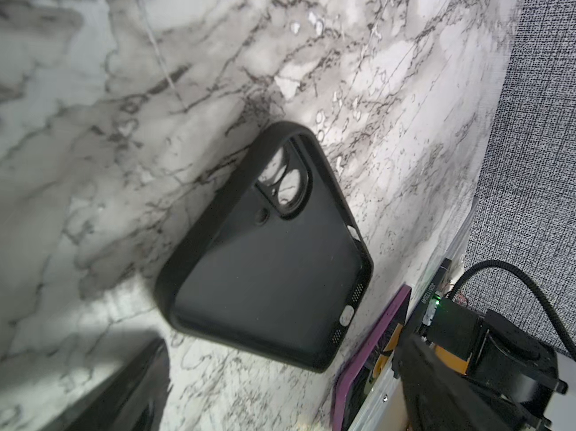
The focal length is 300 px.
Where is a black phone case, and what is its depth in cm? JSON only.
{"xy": [265, 272], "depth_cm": 12.5}
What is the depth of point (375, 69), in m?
0.15
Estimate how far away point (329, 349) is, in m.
0.20
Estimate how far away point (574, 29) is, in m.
0.46
